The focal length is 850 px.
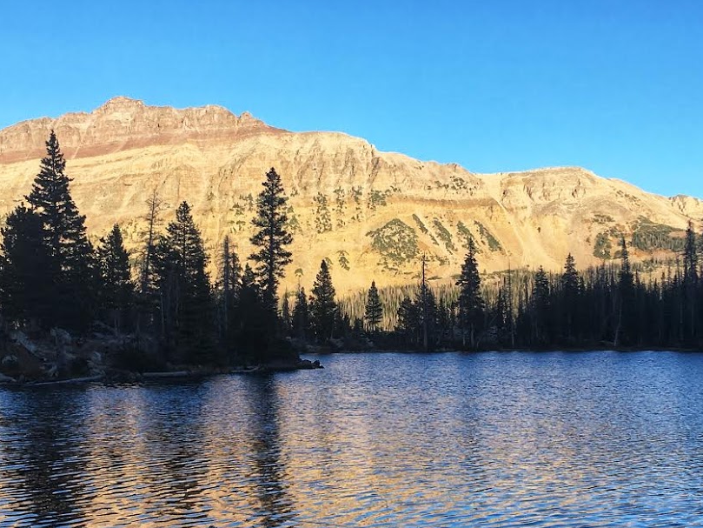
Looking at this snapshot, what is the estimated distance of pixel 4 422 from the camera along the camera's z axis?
178 feet

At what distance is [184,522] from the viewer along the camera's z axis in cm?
2685

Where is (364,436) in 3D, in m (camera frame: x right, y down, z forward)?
(0.75, 10.08, 48.41)

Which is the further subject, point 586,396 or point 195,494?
point 586,396

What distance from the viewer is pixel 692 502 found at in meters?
28.6

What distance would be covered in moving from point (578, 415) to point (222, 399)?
30158mm

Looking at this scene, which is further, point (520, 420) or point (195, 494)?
point (520, 420)

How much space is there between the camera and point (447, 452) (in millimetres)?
41477

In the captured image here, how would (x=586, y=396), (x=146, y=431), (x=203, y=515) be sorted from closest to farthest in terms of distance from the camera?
(x=203, y=515)
(x=146, y=431)
(x=586, y=396)

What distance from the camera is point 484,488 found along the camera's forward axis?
31794 mm

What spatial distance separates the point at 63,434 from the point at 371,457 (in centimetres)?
1974

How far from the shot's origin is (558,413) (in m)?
57.9

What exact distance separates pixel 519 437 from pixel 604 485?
14.7 metres

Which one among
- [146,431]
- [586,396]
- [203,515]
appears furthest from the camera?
[586,396]

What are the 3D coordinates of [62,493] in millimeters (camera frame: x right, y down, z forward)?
(-11181, 8876, 31600)

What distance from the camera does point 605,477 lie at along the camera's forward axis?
3341 centimetres

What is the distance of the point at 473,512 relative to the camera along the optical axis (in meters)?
27.6

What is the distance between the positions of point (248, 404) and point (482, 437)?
25728 mm

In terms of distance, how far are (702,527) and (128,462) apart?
25315 mm

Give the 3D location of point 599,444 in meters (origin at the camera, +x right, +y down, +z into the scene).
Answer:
(12.66, 9.28, 42.83)

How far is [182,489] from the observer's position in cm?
3247

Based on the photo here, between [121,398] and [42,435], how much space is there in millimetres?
22955
